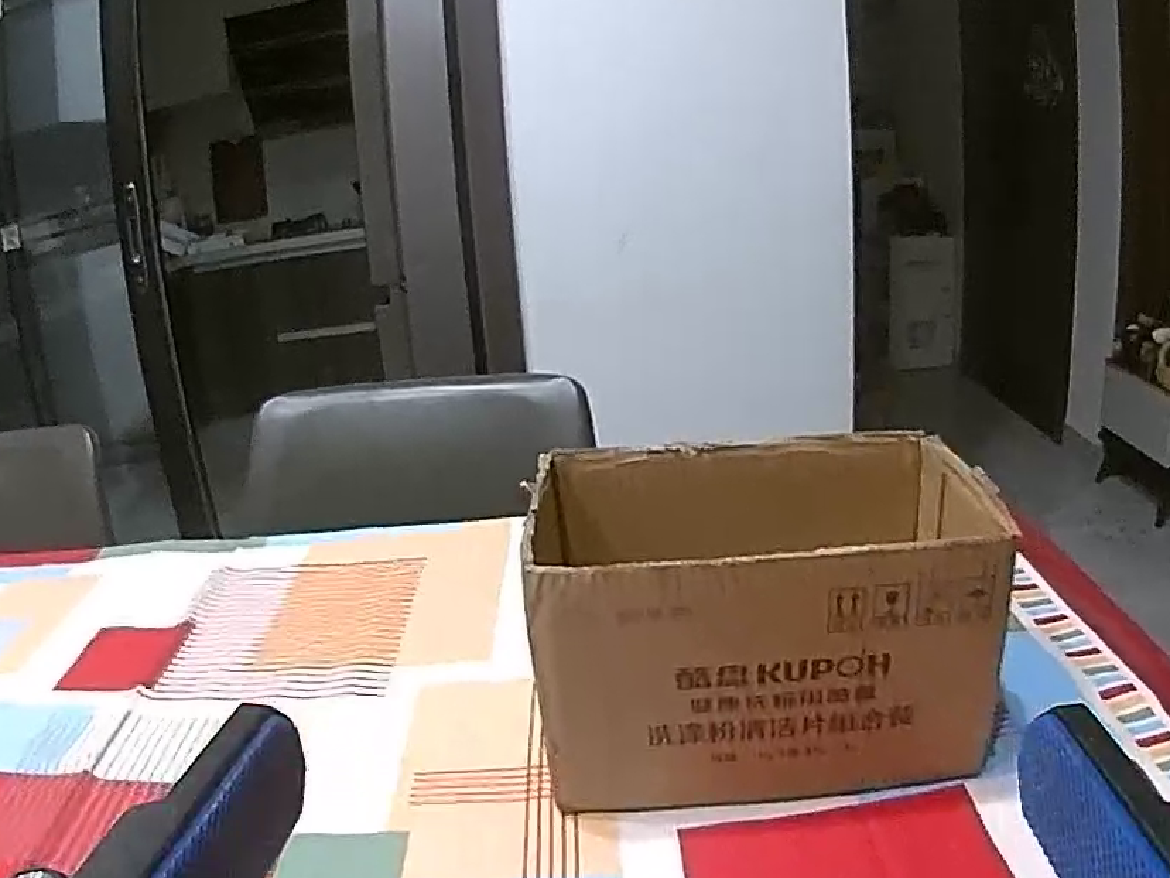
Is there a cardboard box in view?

yes

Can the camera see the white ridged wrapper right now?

no

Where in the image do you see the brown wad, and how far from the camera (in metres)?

The camera can't see the brown wad from here.

